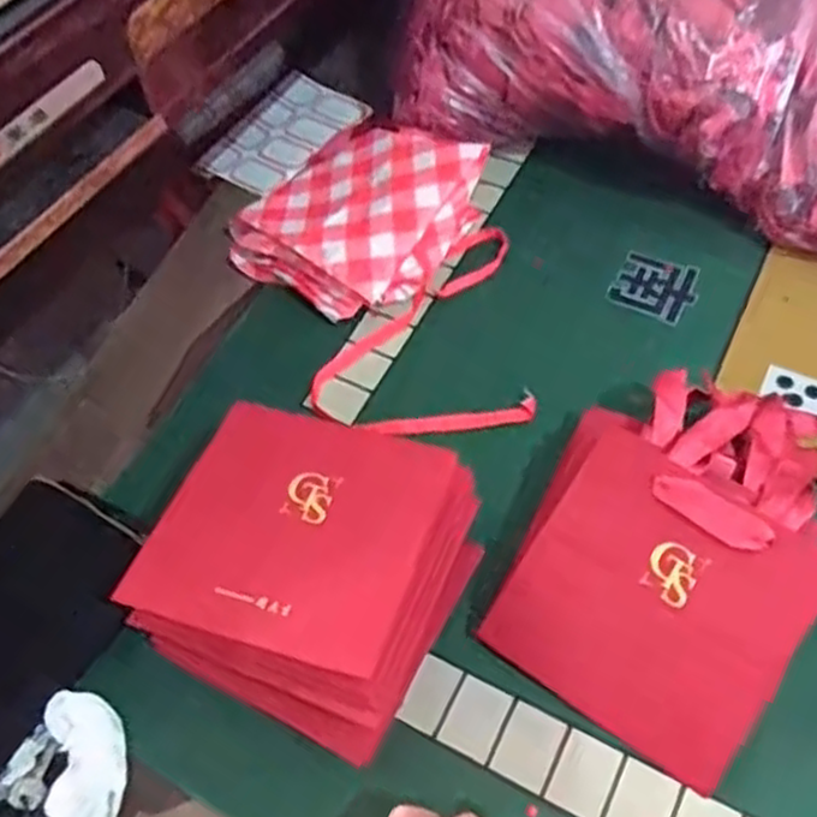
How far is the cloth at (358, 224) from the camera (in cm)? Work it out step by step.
Opposite edges: (296, 291), (487, 145)
True size ≈ 17.8 cm
Size in pixels = √((487 − 296)² + (291 − 145)²) = 240 px
Focal length ≈ 850 px
Depth = focal length × true size / size in pixels = 850 × 17.8 / 240 = 63.0 cm
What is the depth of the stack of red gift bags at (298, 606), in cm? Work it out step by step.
Opposite edges: (411, 439), (258, 710)
True size ≈ 17.0 cm
Size in pixels = √((411 − 258)² + (710 − 439)²) = 311 px
Depth = focal length × true size / size in pixels = 850 × 17.0 / 311 = 46.5 cm
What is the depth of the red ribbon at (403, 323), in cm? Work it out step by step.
Opposite edges: (306, 399), (535, 399)
True size ≈ 16.2 cm
Size in pixels = 535 − 306 = 229 px
Depth = focal length × true size / size in pixels = 850 × 16.2 / 229 = 60.1 cm
